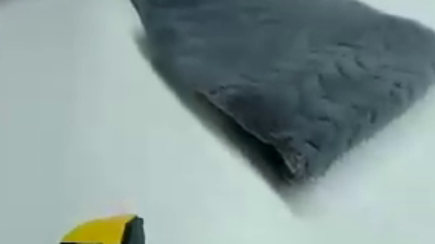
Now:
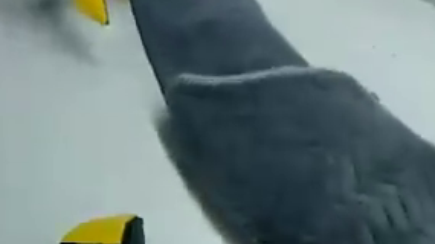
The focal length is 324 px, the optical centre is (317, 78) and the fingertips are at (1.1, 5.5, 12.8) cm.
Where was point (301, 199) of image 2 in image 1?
[253, 61]
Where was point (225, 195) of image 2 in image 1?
[188, 69]
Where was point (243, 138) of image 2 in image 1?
[202, 25]
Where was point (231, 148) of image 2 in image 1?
[191, 34]
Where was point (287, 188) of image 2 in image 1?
[242, 56]
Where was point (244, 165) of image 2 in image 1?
[207, 46]
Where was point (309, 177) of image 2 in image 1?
[263, 46]
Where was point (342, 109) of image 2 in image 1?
out of view
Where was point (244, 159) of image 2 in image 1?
[203, 39]
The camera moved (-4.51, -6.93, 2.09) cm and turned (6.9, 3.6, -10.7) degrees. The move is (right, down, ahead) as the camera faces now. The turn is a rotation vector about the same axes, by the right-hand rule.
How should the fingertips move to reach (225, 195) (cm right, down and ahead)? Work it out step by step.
Match in image 1: (188, 69)
Lens distortion: too large to triangulate
Depth ≈ 18.2 cm
Right of the camera ≈ -5.6 cm
Down from the camera ≈ 7.2 cm
Offset = (right, down, depth) - fingertips = (-5.6, 7.2, 18.2) - (1.1, 5.5, 12.8) = (-6.7, 1.7, 5.4) cm
If I closed now, would that point be between the fingertips? no
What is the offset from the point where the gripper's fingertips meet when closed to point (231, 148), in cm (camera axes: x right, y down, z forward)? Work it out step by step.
Match in image 1: (191, 34)
Lens distortion: too large to triangulate
Depth ≈ 19.8 cm
Right of the camera ≈ -5.5 cm
Down from the camera ≈ 4.5 cm
Offset = (right, down, depth) - fingertips = (-5.5, 4.5, 19.8) - (1.1, 5.5, 12.8) = (-6.6, -1.0, 7.0) cm
If I closed now, would that point be between the fingertips? no
